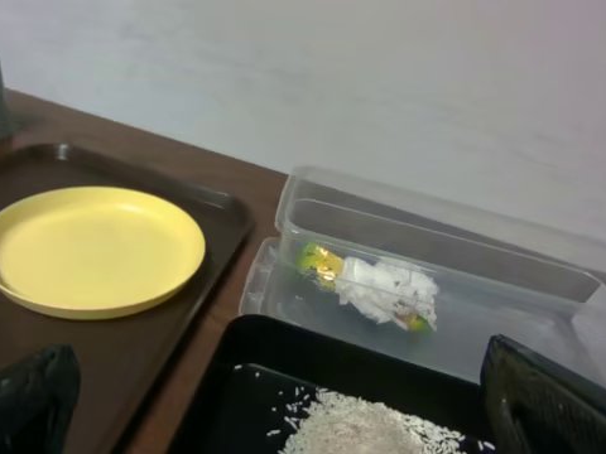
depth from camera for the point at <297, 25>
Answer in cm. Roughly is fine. 54 cm.
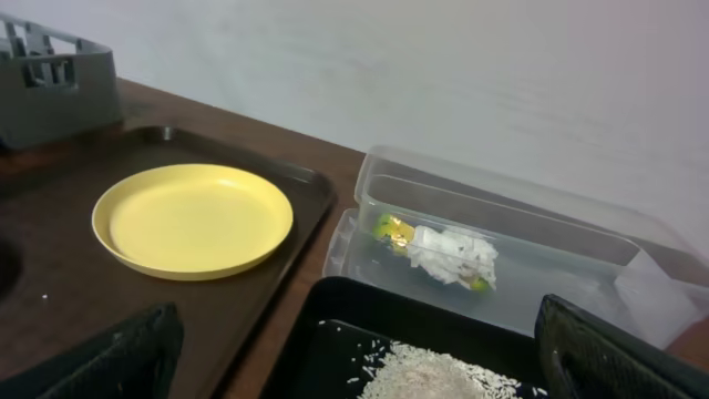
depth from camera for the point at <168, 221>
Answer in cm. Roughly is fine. 36 cm.
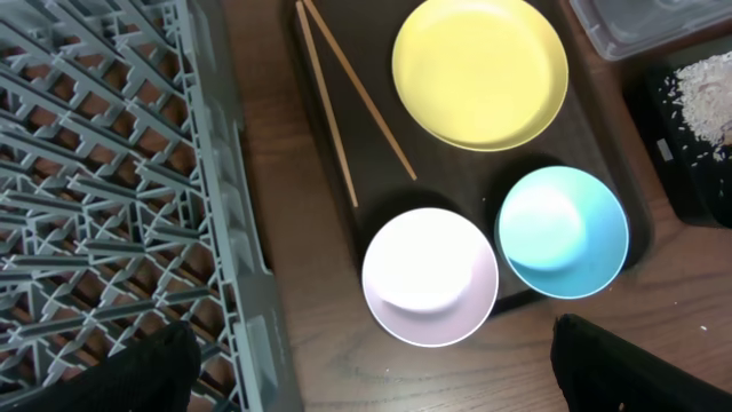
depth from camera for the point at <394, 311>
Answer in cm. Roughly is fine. 35 cm.
